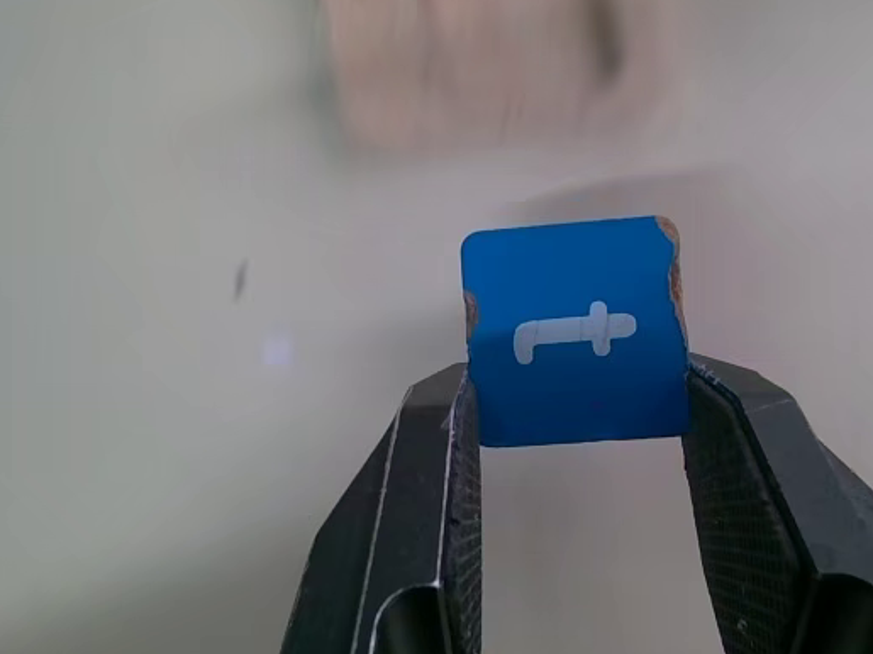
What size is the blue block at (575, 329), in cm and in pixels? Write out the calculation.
Actual size ≈ 3.1 cm
Edges: (568, 223), (584, 441)
Size in the image = √((584 - 568)² + (441 - 223)²) = 219 px
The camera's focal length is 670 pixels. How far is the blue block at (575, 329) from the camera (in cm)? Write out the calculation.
Depth = focal length · actual size / size in the image = 670 · 3.1 / 219 = 9.5 cm
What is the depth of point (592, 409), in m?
0.090
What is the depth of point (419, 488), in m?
0.068
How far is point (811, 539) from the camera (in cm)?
6.0
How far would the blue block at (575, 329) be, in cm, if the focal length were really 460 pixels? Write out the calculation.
Depth = focal length · actual size / size in the image = 460 · 3.1 / 219 = 6.5 cm
